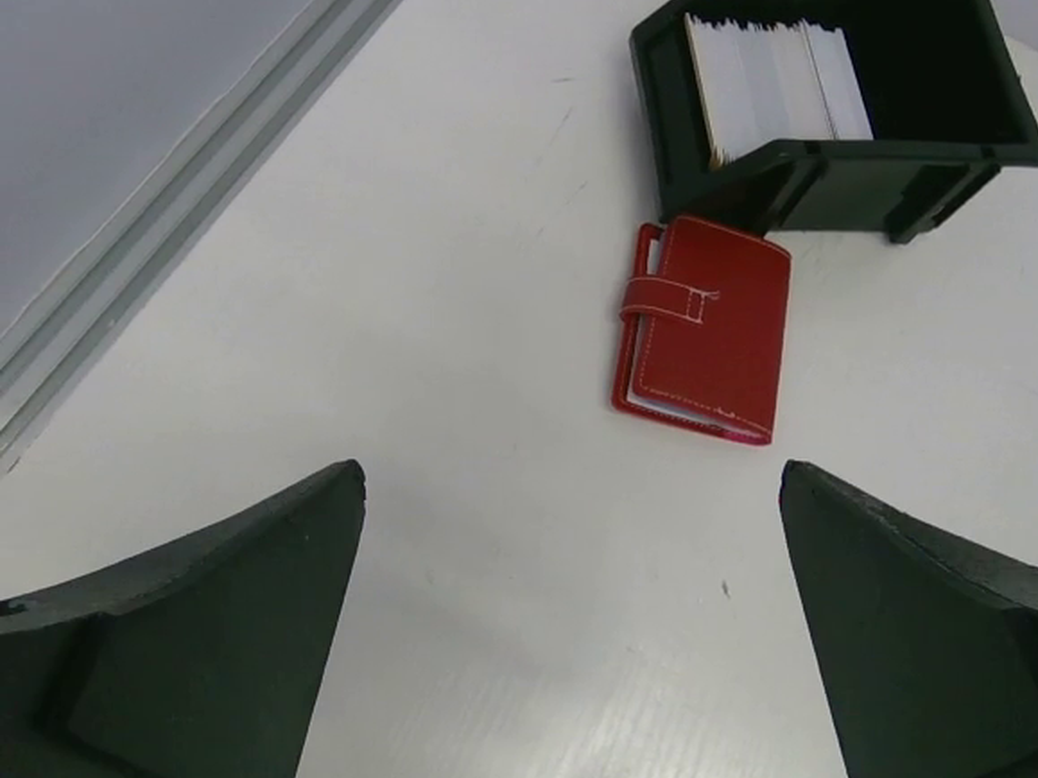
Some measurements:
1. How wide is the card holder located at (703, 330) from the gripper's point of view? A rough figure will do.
8 centimetres
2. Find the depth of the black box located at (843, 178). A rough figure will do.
33 centimetres
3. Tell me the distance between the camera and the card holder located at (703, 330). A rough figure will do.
33 centimetres
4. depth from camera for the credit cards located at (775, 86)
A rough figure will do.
34 centimetres
